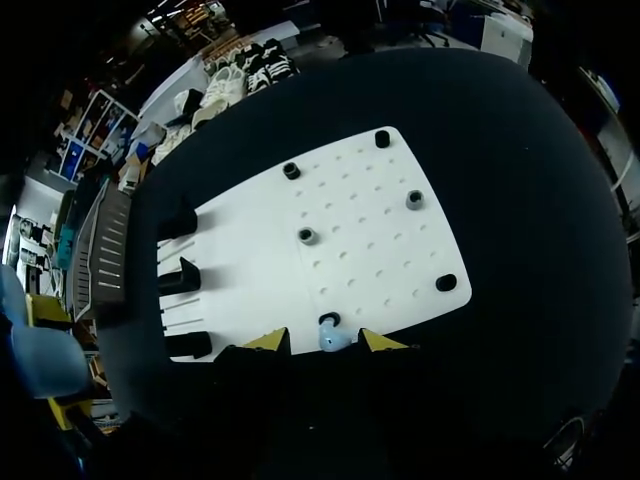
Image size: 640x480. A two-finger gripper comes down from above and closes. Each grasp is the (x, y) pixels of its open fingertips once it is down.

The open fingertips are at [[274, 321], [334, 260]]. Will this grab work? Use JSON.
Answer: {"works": false, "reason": "misses"}

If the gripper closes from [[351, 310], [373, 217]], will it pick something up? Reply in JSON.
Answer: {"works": false, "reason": "misses"}

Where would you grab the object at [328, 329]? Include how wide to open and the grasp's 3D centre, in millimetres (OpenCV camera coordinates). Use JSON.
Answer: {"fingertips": [[313, 341], [361, 312]], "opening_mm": 38, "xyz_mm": [8, 49, 129]}

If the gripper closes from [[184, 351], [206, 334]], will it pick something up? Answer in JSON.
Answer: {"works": false, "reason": "too_narrow"}

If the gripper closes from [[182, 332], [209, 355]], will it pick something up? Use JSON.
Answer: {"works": false, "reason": "too_narrow"}

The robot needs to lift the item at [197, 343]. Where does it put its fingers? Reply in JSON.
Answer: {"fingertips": [[190, 321], [199, 365]]}

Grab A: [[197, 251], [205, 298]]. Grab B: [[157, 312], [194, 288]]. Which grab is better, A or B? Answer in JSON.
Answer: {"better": "A", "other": "finger_hits_object"}

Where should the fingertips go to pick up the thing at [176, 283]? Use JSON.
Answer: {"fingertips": [[191, 252], [198, 306]]}

